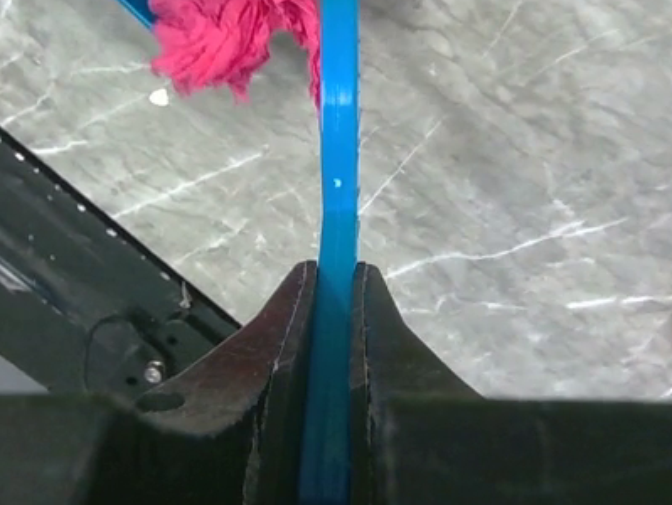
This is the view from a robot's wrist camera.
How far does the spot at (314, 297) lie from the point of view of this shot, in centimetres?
It's about 11.9 centimetres away.
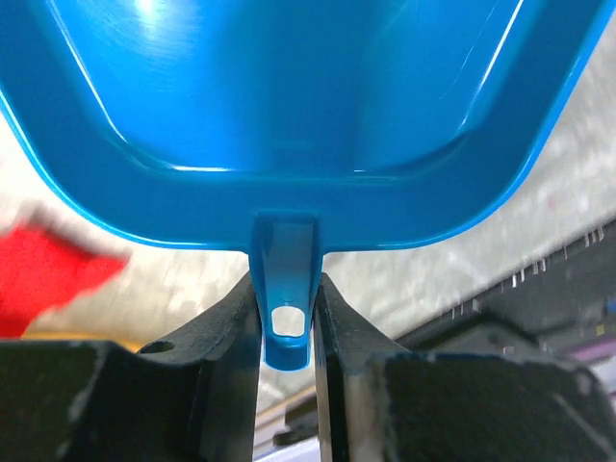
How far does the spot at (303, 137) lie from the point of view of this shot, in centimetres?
It's about 11.1 centimetres away.
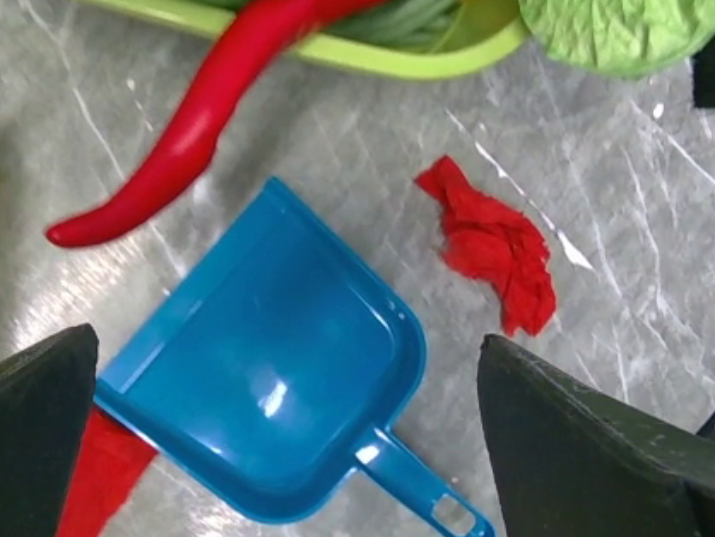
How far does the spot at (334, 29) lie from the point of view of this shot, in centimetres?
It's about 26.9 centimetres away.
